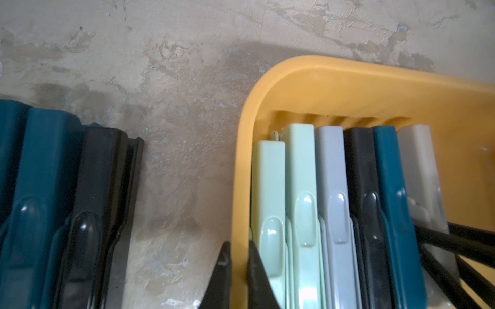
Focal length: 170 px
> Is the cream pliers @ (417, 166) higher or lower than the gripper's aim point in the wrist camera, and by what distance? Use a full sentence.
In the wrist camera image, the vertical offset of the cream pliers @ (417, 166) from the gripper's pointing line is 8 mm up.
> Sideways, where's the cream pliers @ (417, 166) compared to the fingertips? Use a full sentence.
For the fingers to line up with the cream pliers @ (417, 166), the hand should shift 154 mm to the right.
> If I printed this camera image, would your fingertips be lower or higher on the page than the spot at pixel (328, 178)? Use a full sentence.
In the camera image, the fingertips appear lower than the spot at pixel (328, 178).
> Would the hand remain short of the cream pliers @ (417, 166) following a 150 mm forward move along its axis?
no
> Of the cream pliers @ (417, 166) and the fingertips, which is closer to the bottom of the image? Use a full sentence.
The fingertips are closer to the bottom edge than the cream pliers @ (417, 166).
